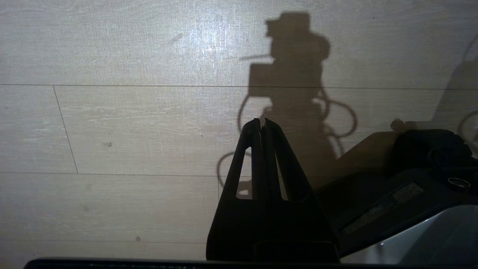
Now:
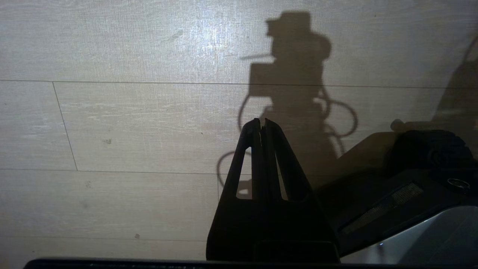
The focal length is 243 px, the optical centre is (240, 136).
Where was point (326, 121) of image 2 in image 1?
[325, 122]
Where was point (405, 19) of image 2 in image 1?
[403, 21]
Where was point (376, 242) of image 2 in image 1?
[376, 242]
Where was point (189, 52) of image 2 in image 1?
[188, 55]
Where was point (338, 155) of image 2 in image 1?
[337, 156]
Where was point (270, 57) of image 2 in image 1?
[270, 57]
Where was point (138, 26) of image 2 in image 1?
[138, 30]
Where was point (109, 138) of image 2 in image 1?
[110, 141]
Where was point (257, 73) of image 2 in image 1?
[256, 75]
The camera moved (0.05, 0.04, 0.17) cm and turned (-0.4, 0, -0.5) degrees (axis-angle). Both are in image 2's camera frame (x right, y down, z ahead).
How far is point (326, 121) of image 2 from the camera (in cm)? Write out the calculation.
Match in image 1: (325, 122)
Lens distortion: small
Corrected for the turn = (325, 122) rotated by (0.4, 0, 0.5) degrees = (325, 121)
Parallax in x = 325 - 326 = -1 px, too small to triangulate
Depth by eye: about 48.3 cm
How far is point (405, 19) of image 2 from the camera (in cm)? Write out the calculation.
Match in image 1: (403, 21)
Lens distortion: small
Corrected for the turn = (403, 21) rotated by (0.4, 0, 0.5) degrees = (405, 20)
Parallax in y = 20 - 19 = 1 px, too small to triangulate
Depth by eye: about 41.0 cm
